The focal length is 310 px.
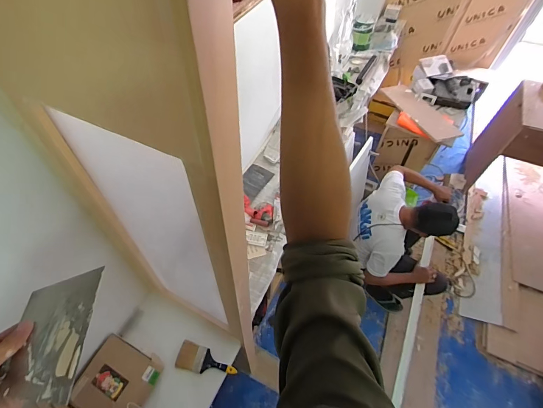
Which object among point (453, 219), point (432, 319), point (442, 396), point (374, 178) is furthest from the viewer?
point (374, 178)

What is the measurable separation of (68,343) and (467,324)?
2.722 meters

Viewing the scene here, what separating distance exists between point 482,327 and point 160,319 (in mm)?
2265

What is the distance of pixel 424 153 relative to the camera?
2640 mm

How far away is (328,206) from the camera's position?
32.0cm

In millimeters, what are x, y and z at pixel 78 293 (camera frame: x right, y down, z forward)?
(-233, 108, 345)

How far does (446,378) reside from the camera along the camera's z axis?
6.912ft

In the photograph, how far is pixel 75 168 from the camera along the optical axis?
72.2 centimetres

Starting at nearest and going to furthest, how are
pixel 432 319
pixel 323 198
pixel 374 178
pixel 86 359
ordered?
pixel 323 198 → pixel 86 359 → pixel 432 319 → pixel 374 178

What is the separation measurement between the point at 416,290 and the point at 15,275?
1993 millimetres

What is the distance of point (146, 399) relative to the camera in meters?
1.179

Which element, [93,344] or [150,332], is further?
[150,332]

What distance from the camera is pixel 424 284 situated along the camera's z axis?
1.920 metres

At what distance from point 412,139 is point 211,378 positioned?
7.484 ft

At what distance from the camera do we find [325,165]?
0.302 meters

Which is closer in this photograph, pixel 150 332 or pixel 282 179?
pixel 282 179

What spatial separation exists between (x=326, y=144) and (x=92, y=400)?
1367mm

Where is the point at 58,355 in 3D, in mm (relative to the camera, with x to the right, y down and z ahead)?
(-224, 160, 300)

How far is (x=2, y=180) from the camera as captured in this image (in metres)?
0.788

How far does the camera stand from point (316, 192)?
31.4 centimetres

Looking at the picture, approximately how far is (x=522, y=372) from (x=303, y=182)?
2664 millimetres

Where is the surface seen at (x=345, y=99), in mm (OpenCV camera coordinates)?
(509, -732, 2203)
